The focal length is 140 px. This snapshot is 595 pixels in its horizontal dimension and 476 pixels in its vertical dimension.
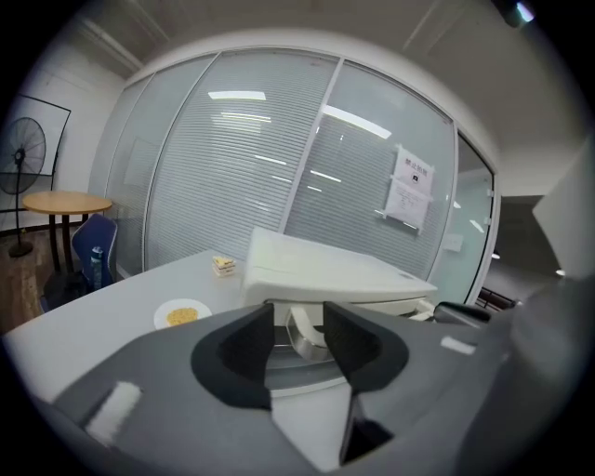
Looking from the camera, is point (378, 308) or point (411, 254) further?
point (411, 254)

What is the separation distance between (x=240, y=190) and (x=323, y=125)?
0.60 meters

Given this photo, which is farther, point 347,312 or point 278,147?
point 278,147

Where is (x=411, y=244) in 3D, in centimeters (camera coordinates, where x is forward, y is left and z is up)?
(75.2, -71.8, -5.8)

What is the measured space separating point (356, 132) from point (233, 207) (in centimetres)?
82.6

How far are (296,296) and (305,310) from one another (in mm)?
21

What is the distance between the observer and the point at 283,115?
2.154ft

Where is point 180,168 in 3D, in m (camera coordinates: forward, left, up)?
(0.698, 0.774, 0.441)

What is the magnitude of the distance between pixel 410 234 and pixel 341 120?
31.89 inches

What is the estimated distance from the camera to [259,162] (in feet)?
2.28

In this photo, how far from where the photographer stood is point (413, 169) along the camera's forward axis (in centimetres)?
67.4

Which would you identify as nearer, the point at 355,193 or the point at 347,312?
the point at 347,312

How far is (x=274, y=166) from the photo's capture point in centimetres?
69.7

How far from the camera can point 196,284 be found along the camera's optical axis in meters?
0.41

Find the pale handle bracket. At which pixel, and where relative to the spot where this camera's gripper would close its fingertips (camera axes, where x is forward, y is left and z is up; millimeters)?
[302,330], offset (-10, 5, -23)

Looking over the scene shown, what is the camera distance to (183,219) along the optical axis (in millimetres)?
740

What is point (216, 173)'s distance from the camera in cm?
70.3

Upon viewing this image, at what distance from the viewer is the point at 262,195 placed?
71.7 centimetres
